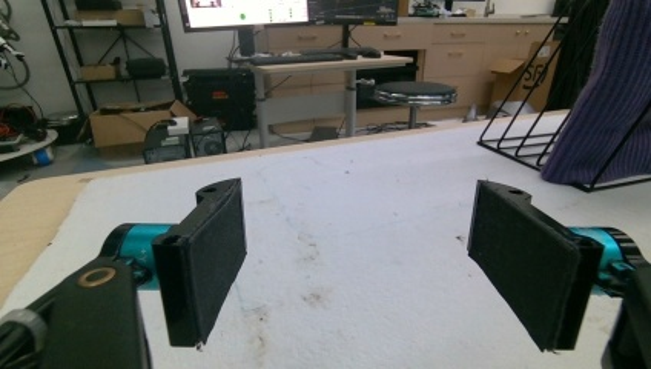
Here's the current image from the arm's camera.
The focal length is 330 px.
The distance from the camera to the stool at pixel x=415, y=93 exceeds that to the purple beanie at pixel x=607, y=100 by 0.93 m.
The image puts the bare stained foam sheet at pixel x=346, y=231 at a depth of 0.27 m.
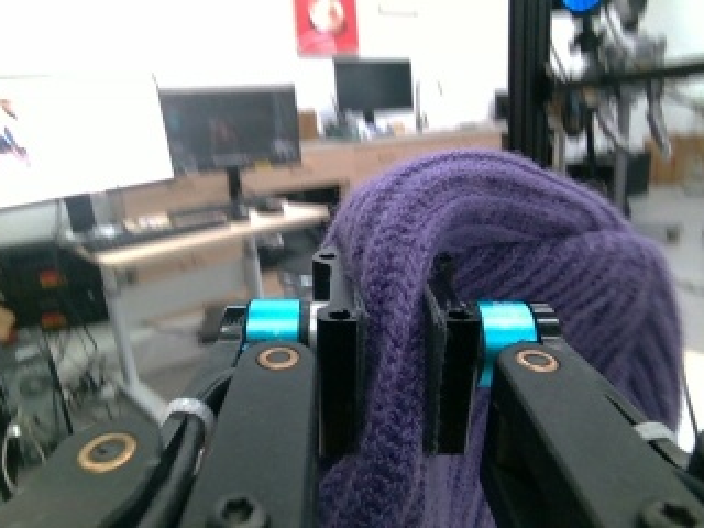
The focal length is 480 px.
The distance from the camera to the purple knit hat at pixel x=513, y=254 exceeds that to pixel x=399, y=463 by 0.02 m.
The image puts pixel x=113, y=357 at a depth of 2.11 m.
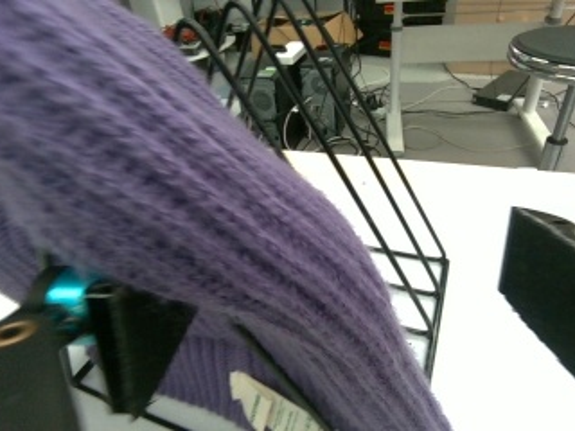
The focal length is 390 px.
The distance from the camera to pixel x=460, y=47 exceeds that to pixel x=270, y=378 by 1.40 m.
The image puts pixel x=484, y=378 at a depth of 0.20 m.
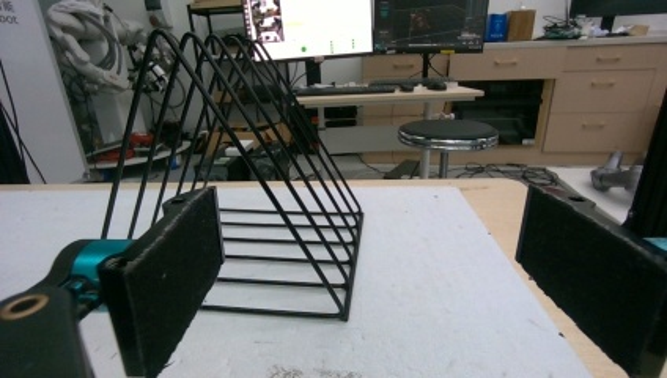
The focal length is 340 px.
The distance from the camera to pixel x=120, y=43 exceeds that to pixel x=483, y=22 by 1.05 m.
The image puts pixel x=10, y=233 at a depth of 0.36 m.
